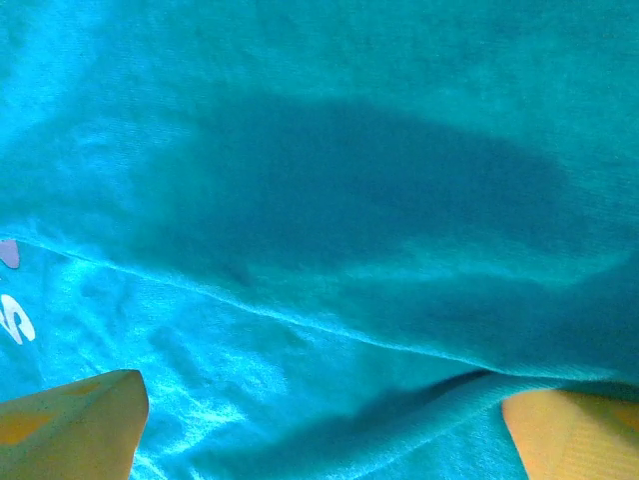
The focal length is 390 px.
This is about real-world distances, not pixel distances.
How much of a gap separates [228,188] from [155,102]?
0.102 ft

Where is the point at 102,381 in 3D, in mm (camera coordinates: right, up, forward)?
(-47, -30, 84)

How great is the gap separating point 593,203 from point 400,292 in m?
0.04

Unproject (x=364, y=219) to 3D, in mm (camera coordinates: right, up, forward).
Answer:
(10, 6, 92)

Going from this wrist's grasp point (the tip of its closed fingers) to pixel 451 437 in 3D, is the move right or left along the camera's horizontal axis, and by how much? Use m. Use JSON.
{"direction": "right", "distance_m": 0.033}

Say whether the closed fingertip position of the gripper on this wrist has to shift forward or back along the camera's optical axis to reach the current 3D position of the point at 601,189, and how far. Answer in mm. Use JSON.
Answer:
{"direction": "back", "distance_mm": 24}

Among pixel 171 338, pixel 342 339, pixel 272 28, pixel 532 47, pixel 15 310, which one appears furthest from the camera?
pixel 15 310

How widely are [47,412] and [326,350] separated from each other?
6.7 centimetres

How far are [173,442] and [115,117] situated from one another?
0.12 metres

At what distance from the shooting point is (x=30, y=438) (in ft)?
0.21

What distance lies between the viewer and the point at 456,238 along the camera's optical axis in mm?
82

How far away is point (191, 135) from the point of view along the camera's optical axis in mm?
108

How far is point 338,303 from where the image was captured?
0.10m

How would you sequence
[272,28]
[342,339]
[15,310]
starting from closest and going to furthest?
[272,28] → [342,339] → [15,310]

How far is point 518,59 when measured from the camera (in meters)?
0.07

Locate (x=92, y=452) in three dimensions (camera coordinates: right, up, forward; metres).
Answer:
(-0.044, -0.040, 0.074)

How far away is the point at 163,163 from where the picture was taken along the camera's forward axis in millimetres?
117

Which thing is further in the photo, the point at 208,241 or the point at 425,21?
the point at 208,241

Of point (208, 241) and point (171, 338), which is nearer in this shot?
point (208, 241)

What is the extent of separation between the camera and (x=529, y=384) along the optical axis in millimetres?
85

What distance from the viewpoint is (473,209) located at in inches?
3.15

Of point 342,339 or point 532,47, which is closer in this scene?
point 532,47

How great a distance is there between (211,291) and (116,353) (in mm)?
73

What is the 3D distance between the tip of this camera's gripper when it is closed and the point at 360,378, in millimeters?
20

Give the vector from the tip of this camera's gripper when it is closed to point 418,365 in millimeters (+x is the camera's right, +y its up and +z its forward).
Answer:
(24, 3, 9)

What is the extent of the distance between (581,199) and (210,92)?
0.289 ft

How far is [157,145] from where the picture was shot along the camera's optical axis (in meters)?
0.12
